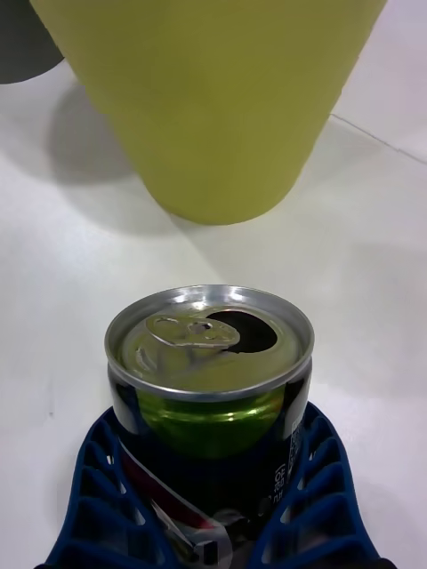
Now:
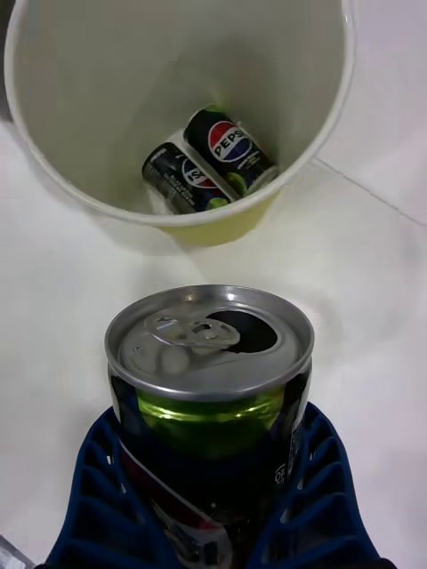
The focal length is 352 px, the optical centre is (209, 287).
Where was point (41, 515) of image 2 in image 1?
out of view
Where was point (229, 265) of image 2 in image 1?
[244, 255]
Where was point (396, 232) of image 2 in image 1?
out of view
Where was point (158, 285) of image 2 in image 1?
[142, 278]
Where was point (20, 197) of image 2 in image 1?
out of view
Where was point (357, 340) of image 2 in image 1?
out of view
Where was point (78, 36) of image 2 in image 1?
out of view
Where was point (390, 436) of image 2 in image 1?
out of view
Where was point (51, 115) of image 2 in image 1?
out of view
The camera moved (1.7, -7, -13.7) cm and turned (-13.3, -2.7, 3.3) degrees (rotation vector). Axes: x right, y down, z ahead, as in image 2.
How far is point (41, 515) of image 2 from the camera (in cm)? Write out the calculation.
Match in image 1: out of view, so can't triangulate
Estimated depth ≈ 40.3 cm
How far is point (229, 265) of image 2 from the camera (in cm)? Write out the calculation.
Match in image 1: (244, 255)
Lens distortion: small
Corrected for the turn = (244, 255) rotated by (13.3, 2.7, -3.3) degrees = (259, 166)
Parallax in y = 166 − 265 = -99 px
Pixels from centre = 166 − 287 = -121 px
Depth = (focal length × move down − pixels from centre × move ahead) ÷ parallax = (352 × (-7) − (-121) × (-13.7)) ÷ (-99) = (-2464 − 1657.7) ÷ (-99) = -4121.7 ÷ (-99) = 41.6 cm
